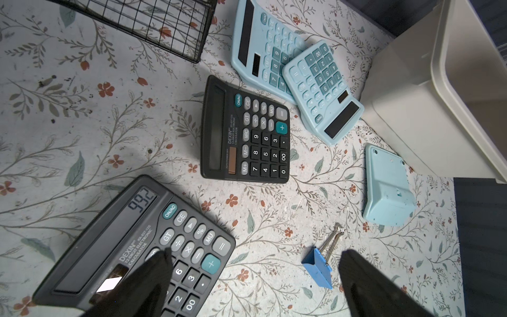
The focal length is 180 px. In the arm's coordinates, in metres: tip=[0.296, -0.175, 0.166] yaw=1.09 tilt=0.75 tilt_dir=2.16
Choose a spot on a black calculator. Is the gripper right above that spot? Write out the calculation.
Black calculator: pixel (245, 145)
Where the gripper would land: (208, 221)
Error right in the image ≈ 0.045 m
Error up in the image ≈ 0.090 m
Image right, in the arm's axes = (cos(yaw), sin(yaw)) = (cos(1.09), sin(1.09)) = (0.462, 0.887)
Image up, in the arm's axes = (-sin(yaw), cos(yaw)) = (-0.887, 0.462)
Move = error right × image right + error up × image up = 0.045 × (0.462, 0.887) + 0.090 × (-0.887, 0.462) = (-0.059, 0.081) m
Goal = tip + move = (0.296, -0.175) + (-0.059, 0.081) = (0.237, -0.094) m
Length of the move = √((-0.059)² + 0.081²) = 0.100 m
Lined up (within 0.02 m)? 0.100 ≥ 0.02, so no
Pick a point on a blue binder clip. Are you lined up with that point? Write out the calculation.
Blue binder clip: pixel (314, 262)
Where the gripper would land: (208, 221)
Error right in the image ≈ 0.161 m
Error up in the image ≈ -0.066 m
Image right, in the arm's axes = (cos(yaw), sin(yaw)) = (cos(1.09), sin(1.09)) = (0.462, 0.887)
Image up, in the arm's axes = (-sin(yaw), cos(yaw)) = (-0.887, 0.462)
Move = error right × image right + error up × image up = 0.161 × (0.462, 0.887) + (-0.066) × (-0.887, 0.462) = (0.133, 0.112) m
Goal = tip + move = (0.296, -0.175) + (0.133, 0.112) = (0.429, -0.063) m
Length of the move = √(0.133² + 0.112²) = 0.174 m
Lined up (within 0.02 m)? 0.174 ≥ 0.02, so no
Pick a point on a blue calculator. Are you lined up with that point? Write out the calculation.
Blue calculator: pixel (331, 110)
Where the gripper would land: (208, 221)
Error right in the image ≈ 0.203 m
Error up in the image ≈ 0.162 m
Image right, in the arm's axes = (cos(yaw), sin(yaw)) = (cos(1.09), sin(1.09)) = (0.462, 0.887)
Image up, in the arm's axes = (-sin(yaw), cos(yaw)) = (-0.887, 0.462)
Move = error right × image right + error up × image up = 0.203 × (0.462, 0.887) + 0.162 × (-0.887, 0.462) = (-0.050, 0.255) m
Goal = tip + move = (0.296, -0.175) + (-0.050, 0.255) = (0.246, 0.080) m
Length of the move = √((-0.050)² + 0.255²) = 0.260 m
Lined up (within 0.02 m)? 0.260 ≥ 0.02, so no
